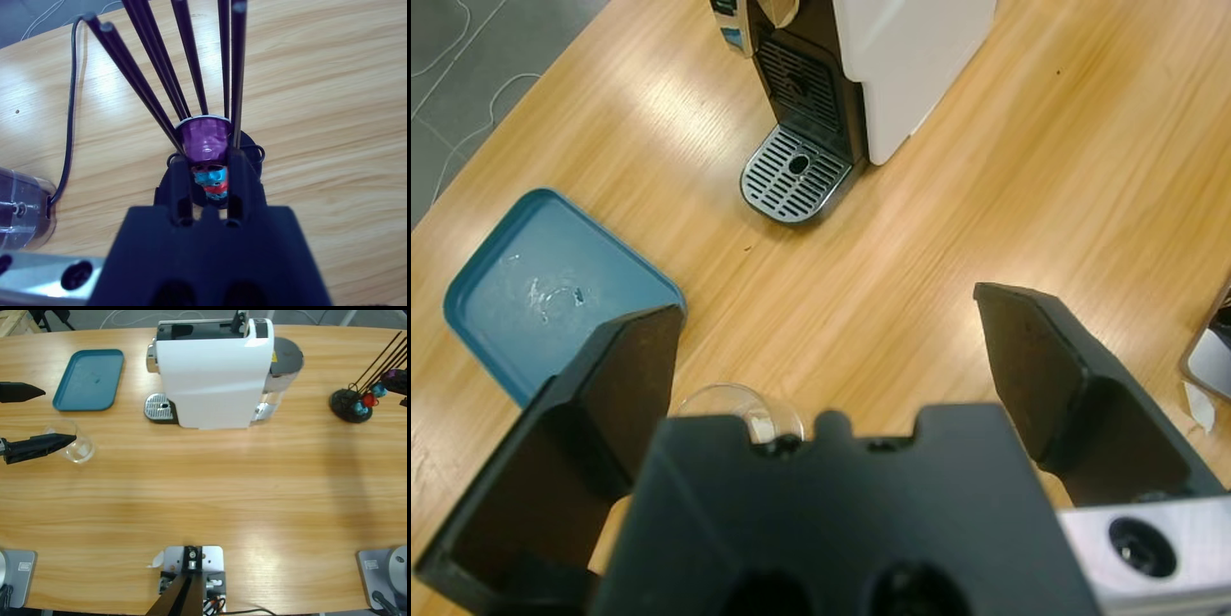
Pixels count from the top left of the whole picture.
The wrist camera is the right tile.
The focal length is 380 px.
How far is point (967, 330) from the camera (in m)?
0.298
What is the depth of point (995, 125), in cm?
33.2
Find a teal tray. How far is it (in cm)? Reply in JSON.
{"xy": [539, 301], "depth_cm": 36.6}
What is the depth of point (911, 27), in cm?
24.3
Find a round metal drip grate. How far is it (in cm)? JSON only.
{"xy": [793, 173], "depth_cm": 32.5}
